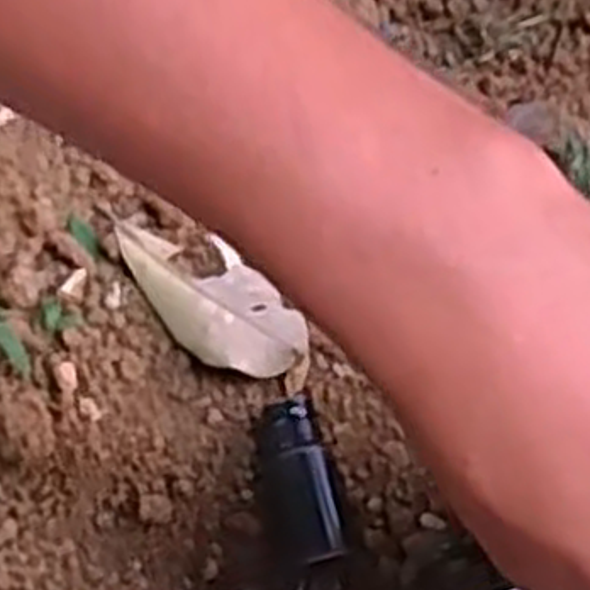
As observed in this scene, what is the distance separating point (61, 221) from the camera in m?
0.612

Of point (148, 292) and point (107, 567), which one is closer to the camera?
point (107, 567)

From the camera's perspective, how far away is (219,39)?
241 millimetres

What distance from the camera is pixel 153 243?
606 mm

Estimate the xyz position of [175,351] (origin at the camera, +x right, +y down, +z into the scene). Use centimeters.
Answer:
(-5.5, 2.7, 58.2)

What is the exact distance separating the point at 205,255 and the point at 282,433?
11.4 cm

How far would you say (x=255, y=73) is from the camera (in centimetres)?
24.0

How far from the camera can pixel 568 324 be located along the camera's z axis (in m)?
0.241

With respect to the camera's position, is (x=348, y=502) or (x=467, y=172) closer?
(x=467, y=172)

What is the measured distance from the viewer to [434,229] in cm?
23.7

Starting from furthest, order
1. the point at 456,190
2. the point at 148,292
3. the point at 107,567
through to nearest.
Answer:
the point at 148,292
the point at 107,567
the point at 456,190

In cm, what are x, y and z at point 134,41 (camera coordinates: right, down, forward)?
(-2.9, -4.6, 23.4)

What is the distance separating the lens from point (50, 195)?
2.030 feet

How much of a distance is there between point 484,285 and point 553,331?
0.055ft

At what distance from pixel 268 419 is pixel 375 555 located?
7.6cm

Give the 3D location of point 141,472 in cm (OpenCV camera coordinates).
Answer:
(-6.8, 7.9, 55.4)

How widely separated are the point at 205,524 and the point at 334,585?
0.064 m

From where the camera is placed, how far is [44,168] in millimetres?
628

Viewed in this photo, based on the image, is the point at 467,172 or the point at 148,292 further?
the point at 148,292

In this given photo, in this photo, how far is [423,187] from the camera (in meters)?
0.239

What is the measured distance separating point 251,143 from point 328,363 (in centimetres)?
33.9

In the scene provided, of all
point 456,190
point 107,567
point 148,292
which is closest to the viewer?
point 456,190

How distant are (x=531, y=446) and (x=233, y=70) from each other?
9.3cm
